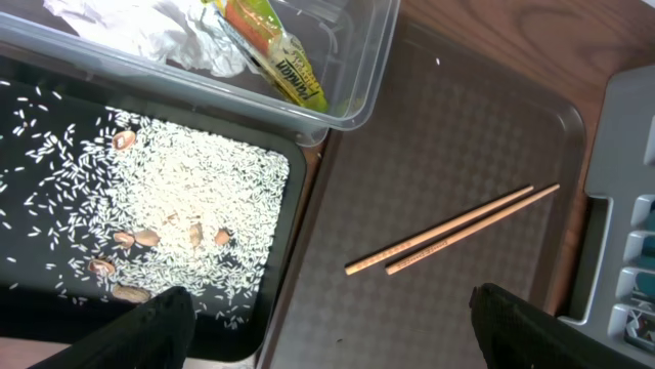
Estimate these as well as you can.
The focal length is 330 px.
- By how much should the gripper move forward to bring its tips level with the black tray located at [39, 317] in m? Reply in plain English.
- Along where the gripper points, the separation between its tips and the black tray located at [39, 317] is 0.114 m.
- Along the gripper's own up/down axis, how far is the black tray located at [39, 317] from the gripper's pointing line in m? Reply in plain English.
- In end-effector coordinates, the vertical delta from the gripper's pointing axis to the black tray located at [39, 317] is 0.134 m down.
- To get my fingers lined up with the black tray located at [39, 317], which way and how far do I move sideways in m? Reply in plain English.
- The side offset from the fingertips to the black tray located at [39, 317] works out to 0.226 m to the left.
